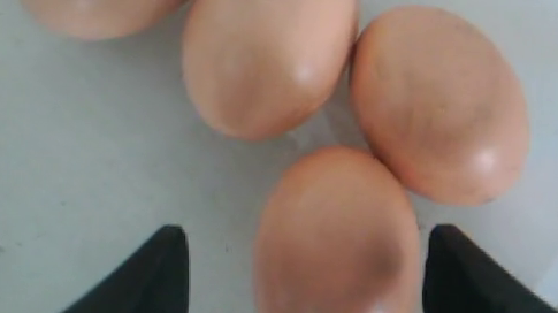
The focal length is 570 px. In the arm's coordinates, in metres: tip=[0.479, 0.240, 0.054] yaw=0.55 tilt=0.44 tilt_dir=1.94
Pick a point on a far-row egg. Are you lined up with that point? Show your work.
Far-row egg: pixel (337, 265)
Spot straight below the gripper: (312, 259)
Error right in the picture ≈ 0.005 m
Error up in the picture ≈ -0.001 m
Picture right, in the arm's axes = (cos(yaw), sin(yaw)) = (cos(0.55), sin(0.55)) = (0.853, 0.523)
Picture up, in the arm's axes = (-sin(yaw), cos(yaw)) = (-0.523, 0.853)
Move = error right * picture right + error up * picture up = 0.005 * (0.853, 0.523) + (-0.001) * (-0.523, 0.853) = (0.005, 0.002) m
New position = tip + move = (0.479, 0.240) + (0.005, 0.002) = (0.484, 0.242) m
Length of the move = sqrt(0.005^2 + 0.002^2) = 0.005 m
Lined up (within 0.02 m)? 0.005 < 0.02, so yes
